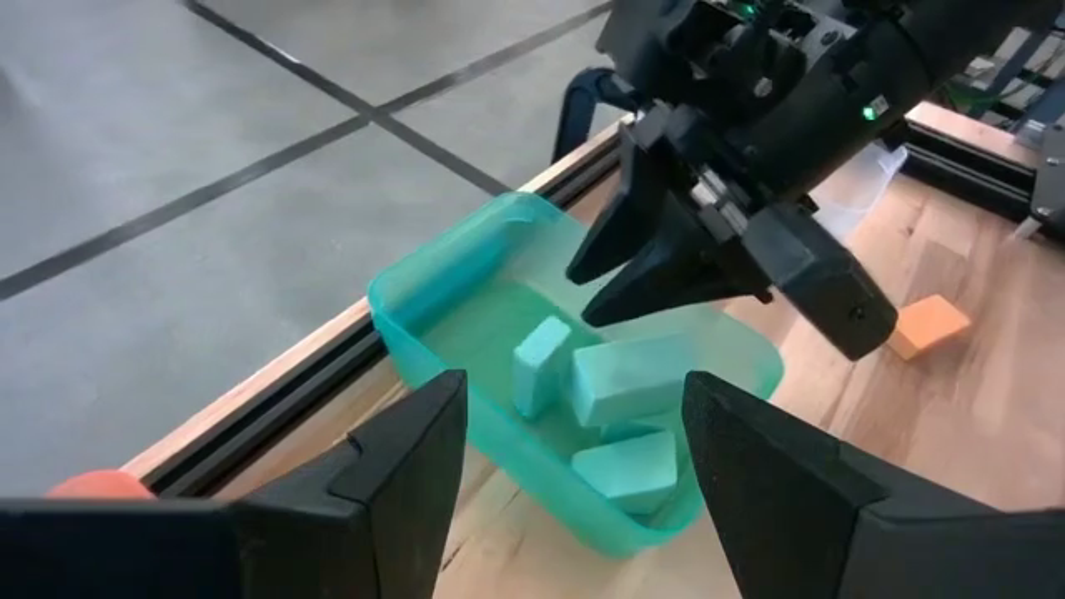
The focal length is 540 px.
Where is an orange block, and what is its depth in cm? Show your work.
Pixel: (934, 321)
Edges: (914, 302), (935, 345)
Apparent span = sqrt((935 - 914)^2 + (345 - 302)^2) = 48 px
True span ≈ 3.4 cm
Depth = focal length * true span / apparent span = 540 * 3.4 / 48 = 38.2 cm
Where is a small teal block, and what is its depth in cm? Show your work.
Pixel: (626, 468)
Edges: (620, 441), (637, 514)
Apparent span = sqrt((637 - 620)^2 + (514 - 441)^2) = 75 px
True span ≈ 3.5 cm
Depth = focal length * true span / apparent span = 540 * 3.5 / 75 = 25.2 cm
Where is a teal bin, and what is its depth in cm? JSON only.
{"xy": [468, 293], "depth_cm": 34.5}
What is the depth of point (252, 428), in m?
0.267
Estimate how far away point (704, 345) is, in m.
0.295
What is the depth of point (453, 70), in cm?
223.5
